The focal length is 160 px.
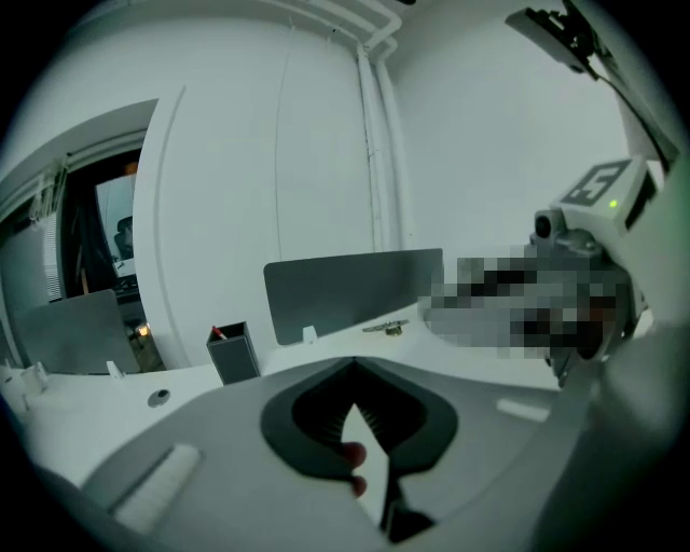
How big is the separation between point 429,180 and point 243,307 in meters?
1.160

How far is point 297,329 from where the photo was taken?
0.432 metres

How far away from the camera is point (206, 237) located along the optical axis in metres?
0.453

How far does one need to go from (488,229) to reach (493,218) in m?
0.059

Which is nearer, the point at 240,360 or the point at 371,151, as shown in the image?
the point at 240,360

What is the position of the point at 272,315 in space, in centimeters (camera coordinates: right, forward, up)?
(-20.1, 39.2, -10.0)

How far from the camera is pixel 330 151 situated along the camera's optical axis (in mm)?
681

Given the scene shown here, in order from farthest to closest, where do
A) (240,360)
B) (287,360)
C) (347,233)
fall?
1. (347,233)
2. (287,360)
3. (240,360)

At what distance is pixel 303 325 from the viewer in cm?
44.1

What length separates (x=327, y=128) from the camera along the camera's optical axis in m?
0.652

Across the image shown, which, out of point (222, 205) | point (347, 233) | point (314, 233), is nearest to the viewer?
point (222, 205)

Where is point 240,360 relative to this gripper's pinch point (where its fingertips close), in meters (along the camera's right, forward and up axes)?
(-0.236, 0.173, -0.123)

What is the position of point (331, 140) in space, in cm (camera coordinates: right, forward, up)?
(-9.2, 67.4, 68.3)

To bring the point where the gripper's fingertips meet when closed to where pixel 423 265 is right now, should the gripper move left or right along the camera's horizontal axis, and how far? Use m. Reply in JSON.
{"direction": "right", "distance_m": 0.314}

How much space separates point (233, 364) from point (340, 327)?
1.035 feet

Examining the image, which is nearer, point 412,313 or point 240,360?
point 240,360

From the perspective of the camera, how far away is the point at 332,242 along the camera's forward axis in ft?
2.435

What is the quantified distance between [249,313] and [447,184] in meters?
1.164

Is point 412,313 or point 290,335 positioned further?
point 412,313

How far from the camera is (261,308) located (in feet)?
1.935

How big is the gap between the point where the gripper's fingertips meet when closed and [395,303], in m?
0.540

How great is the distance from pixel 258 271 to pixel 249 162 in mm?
433

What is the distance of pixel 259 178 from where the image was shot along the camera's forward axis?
52.9cm

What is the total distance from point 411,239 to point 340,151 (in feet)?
2.046

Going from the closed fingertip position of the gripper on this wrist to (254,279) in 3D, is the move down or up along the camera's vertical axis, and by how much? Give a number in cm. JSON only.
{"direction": "up", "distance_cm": 4.2}

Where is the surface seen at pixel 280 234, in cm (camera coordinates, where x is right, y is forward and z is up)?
(-27.4, 60.9, 16.9)

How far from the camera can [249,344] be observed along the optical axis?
300 mm
